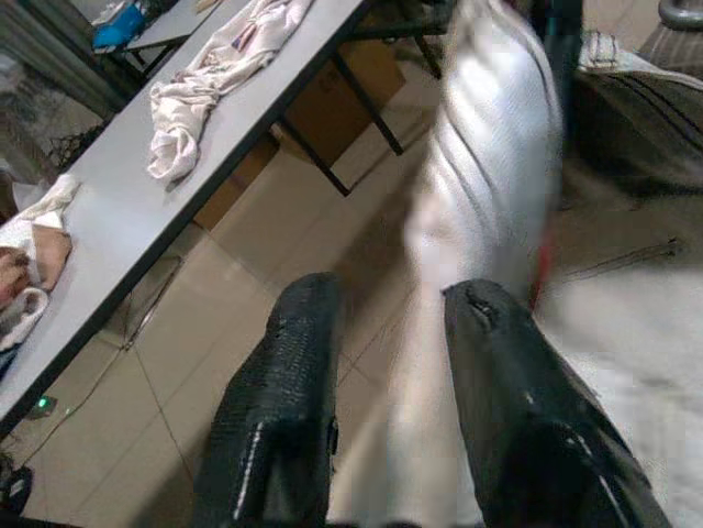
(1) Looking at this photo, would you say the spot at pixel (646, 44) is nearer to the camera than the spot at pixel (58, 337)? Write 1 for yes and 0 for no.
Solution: 0
